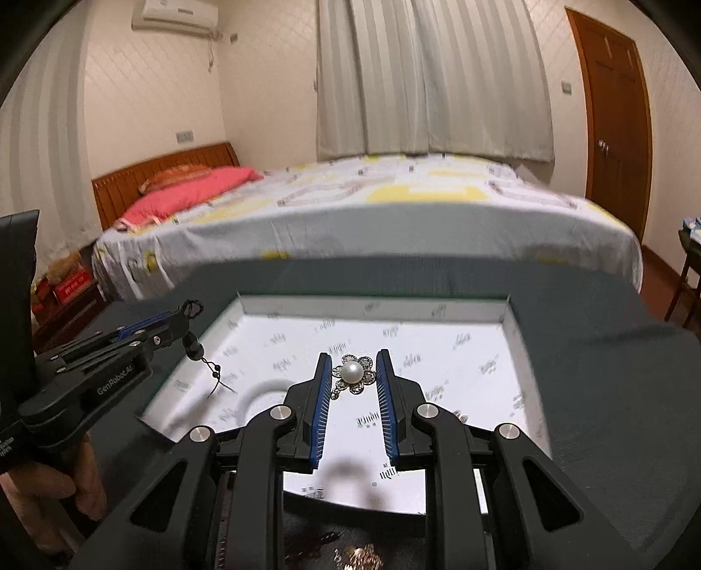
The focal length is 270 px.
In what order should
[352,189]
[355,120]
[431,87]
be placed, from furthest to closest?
1. [355,120]
2. [431,87]
3. [352,189]

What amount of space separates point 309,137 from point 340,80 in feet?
1.672

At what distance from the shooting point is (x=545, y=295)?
30.7 cm

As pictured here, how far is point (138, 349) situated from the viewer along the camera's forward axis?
0.334ft

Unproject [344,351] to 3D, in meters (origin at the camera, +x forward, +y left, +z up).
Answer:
(0.264, 0.010, -0.057)

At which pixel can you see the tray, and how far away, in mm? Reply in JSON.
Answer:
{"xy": [373, 305], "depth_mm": 291}

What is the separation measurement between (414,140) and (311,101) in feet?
2.722

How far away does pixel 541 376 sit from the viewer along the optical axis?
195mm

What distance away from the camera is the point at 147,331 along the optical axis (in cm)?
13.4

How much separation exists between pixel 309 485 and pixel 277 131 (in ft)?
7.289

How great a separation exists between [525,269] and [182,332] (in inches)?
18.47

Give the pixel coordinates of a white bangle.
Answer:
(263,390)

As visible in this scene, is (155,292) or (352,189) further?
(155,292)

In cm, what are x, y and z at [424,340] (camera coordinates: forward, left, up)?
(26.3, -7.0, -4.6)

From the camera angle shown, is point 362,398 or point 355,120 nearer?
point 362,398

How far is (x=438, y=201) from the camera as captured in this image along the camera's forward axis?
1.485 ft

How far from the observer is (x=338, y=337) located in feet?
0.929

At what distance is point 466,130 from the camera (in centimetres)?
137.4

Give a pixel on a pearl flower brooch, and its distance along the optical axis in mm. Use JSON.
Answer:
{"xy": [353, 373], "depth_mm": 123}

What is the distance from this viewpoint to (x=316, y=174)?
1196 millimetres

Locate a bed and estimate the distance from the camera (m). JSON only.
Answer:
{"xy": [351, 206], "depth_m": 0.506}
